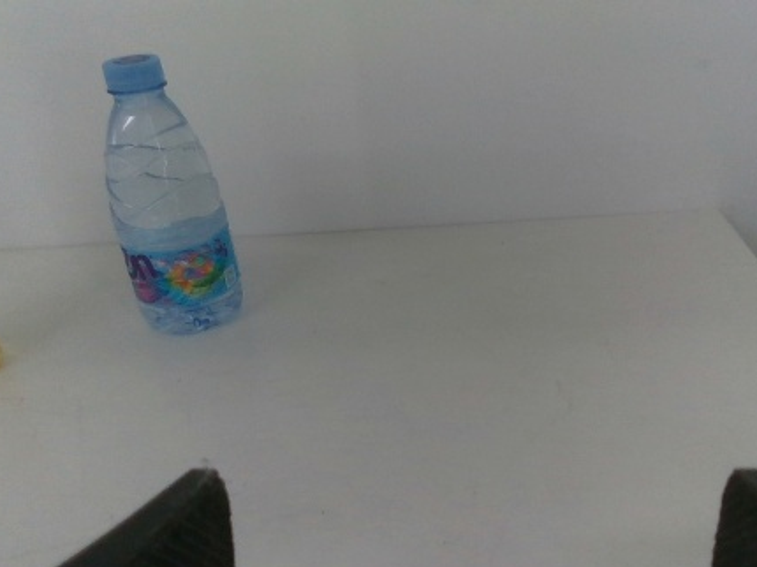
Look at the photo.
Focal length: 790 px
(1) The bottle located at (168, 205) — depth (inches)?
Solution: It's 18.7 in away.
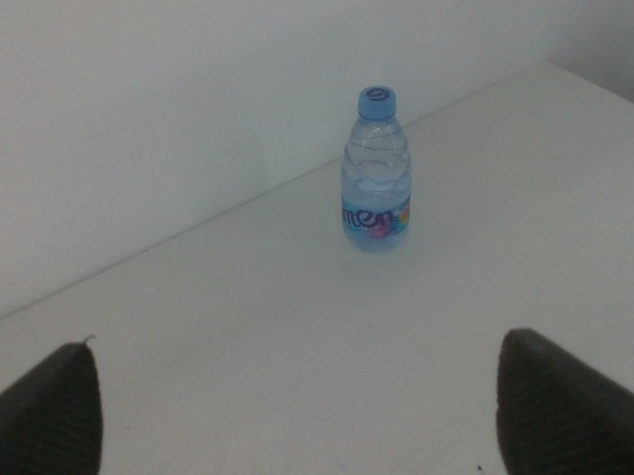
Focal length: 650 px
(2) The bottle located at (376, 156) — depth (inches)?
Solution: It's 22.1 in away.
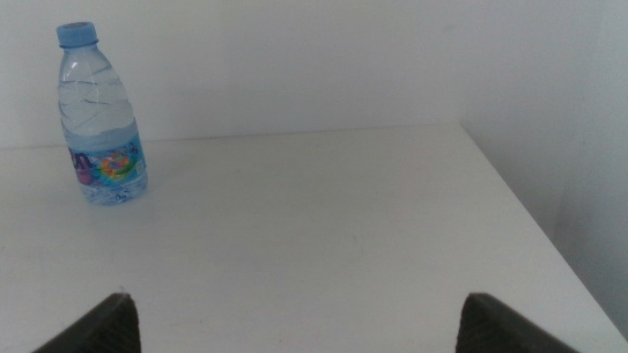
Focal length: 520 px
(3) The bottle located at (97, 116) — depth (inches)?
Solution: It's 18.7 in away.
